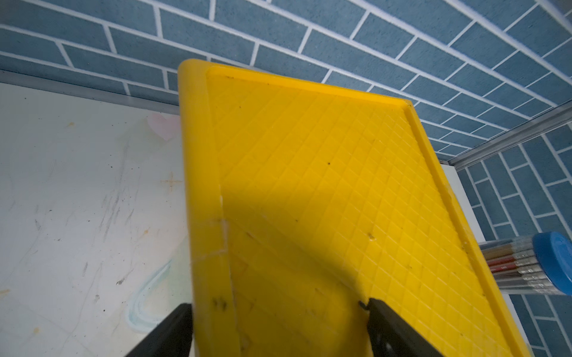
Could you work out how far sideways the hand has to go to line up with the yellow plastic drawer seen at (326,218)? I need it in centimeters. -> Right: 2.5 centimeters.
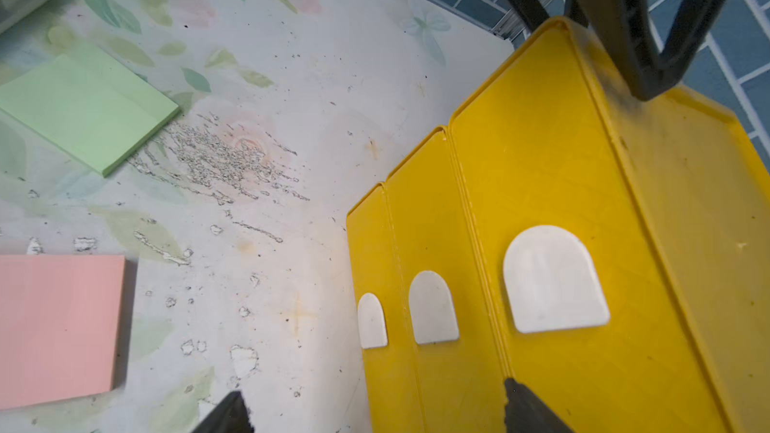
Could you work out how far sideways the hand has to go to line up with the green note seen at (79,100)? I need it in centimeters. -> Left: 21.1 centimeters.
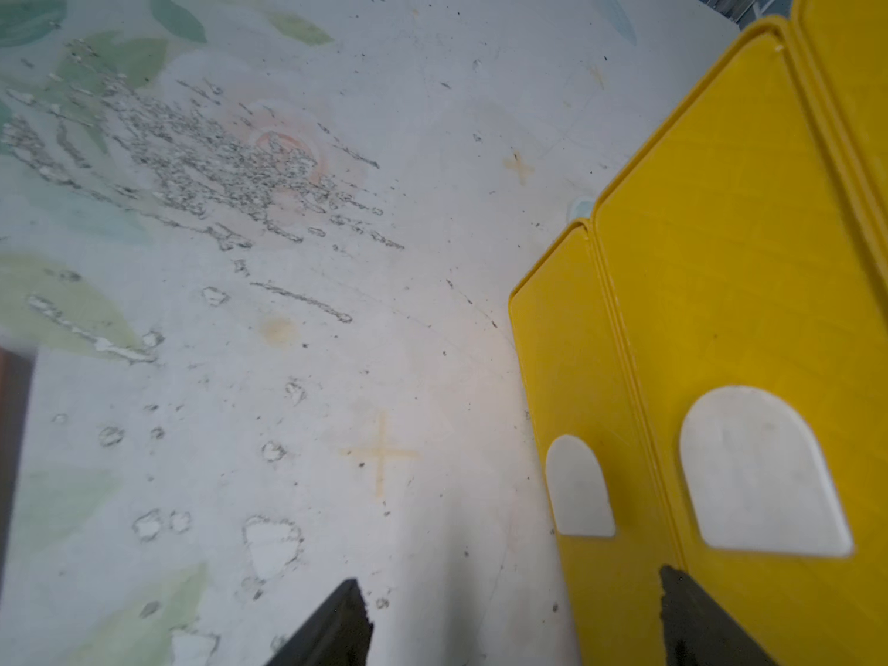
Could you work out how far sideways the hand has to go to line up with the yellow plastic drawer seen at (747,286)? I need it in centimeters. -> Right: 6.1 centimeters.
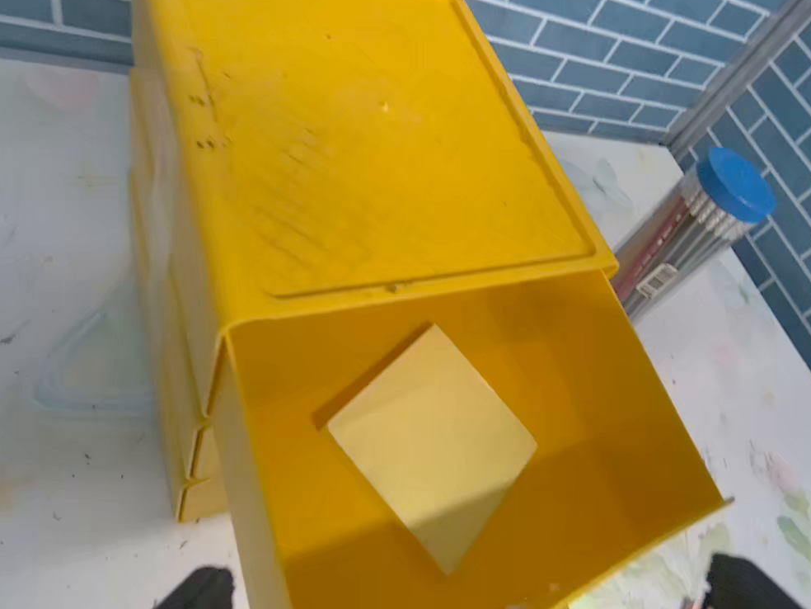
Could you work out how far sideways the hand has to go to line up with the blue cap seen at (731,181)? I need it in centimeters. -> Right: 20.7 centimeters.
